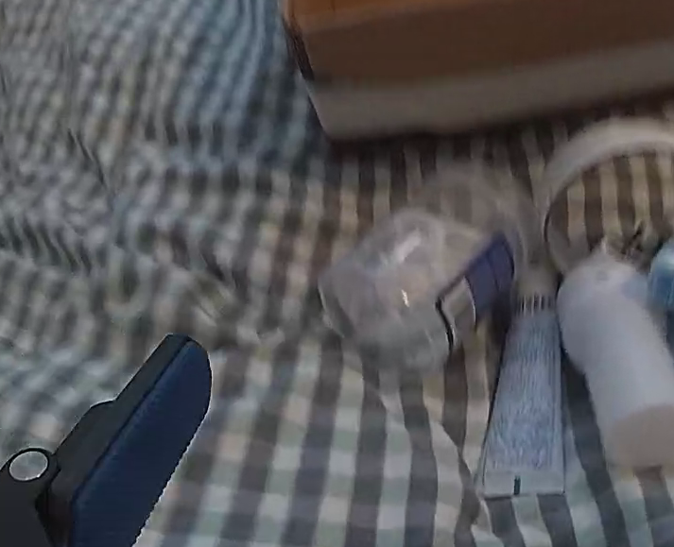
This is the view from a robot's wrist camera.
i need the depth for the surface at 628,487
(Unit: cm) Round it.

The estimated depth of the surface at 628,487 from the camera is 16 centimetres.

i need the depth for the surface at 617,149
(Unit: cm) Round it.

The estimated depth of the surface at 617,149 from the camera is 21 centimetres.

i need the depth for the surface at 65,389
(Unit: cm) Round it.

The estimated depth of the surface at 65,389 from the camera is 21 centimetres.

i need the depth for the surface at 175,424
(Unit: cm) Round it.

The estimated depth of the surface at 175,424 from the camera is 10 centimetres.

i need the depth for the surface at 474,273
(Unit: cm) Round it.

The estimated depth of the surface at 474,273 from the camera is 22 centimetres.

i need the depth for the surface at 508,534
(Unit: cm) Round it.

The estimated depth of the surface at 508,534 from the camera is 18 centimetres.

